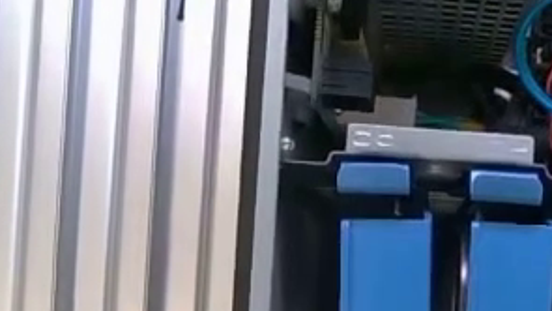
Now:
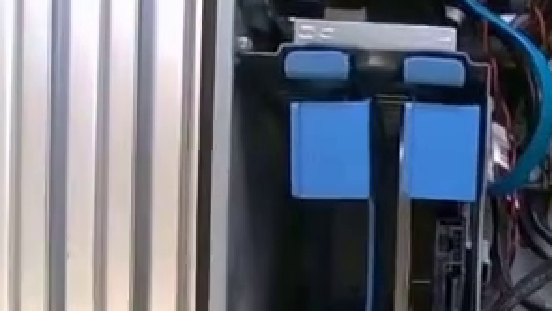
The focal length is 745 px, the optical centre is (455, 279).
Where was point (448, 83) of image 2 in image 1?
[523, 201]
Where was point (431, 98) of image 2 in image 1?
[501, 216]
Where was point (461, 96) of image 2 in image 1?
[536, 214]
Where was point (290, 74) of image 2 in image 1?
[344, 188]
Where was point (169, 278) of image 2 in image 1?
out of view
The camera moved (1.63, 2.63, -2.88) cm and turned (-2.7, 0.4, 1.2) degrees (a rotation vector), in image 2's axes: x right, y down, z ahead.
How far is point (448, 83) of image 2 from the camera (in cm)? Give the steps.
Same point in image 1: (523, 201)
Lens distortion: small
With the camera's turn undone = (523, 201) rotated by (2.7, -0.4, -1.2) degrees = (516, 164)
Disparity in y = 164 − 83 = 81 px
Pixels from centre = 164 − 279 = -115 px
Depth = (focal length × move down − pixels from centre × move ahead) / disparity = (745 × 2.63 − (-115) × (-2.88)) / 81 = (1959.35 − 331.2) / 81 = 1628.15 / 81 = 20.1 cm
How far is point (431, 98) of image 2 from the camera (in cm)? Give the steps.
Same point in image 1: (501, 216)
Lens distortion: small
With the camera's turn undone = (501, 216) rotated by (2.7, -0.4, -1.2) degrees = (494, 180)
Disparity in y = 180 − 98 = 82 px
Pixels from centre = 180 − 279 = -99 px
Depth = (focal length × move down − pixels from centre × move ahead) / disparity = (745 × 2.63 − (-99) × (-2.88)) / 82 = (1959.35 − 285.12) / 82 = 1674.23 / 82 = 20.4 cm
